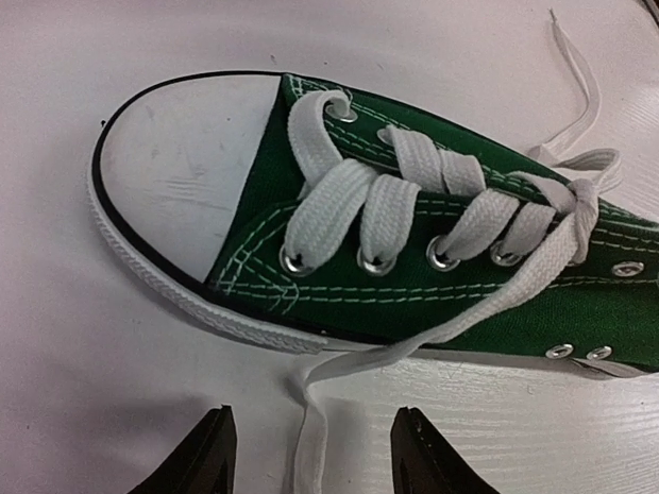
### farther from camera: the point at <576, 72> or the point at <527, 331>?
The point at <576, 72> is the more distant one.

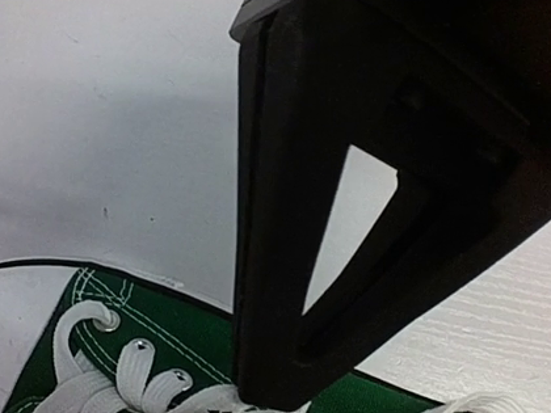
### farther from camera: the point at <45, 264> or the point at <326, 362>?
The point at <45, 264> is the more distant one.

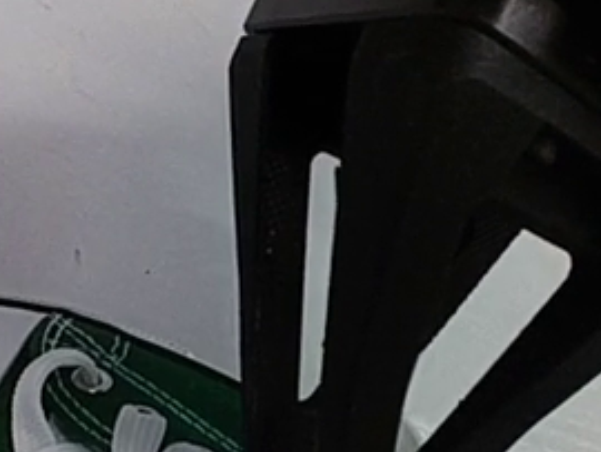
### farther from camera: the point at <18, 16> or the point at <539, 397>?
The point at <18, 16> is the more distant one.

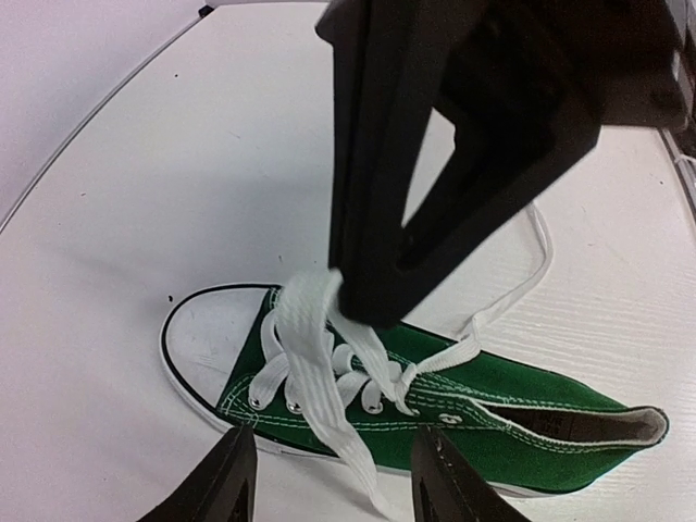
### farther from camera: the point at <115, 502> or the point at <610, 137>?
The point at <610, 137> is the more distant one.

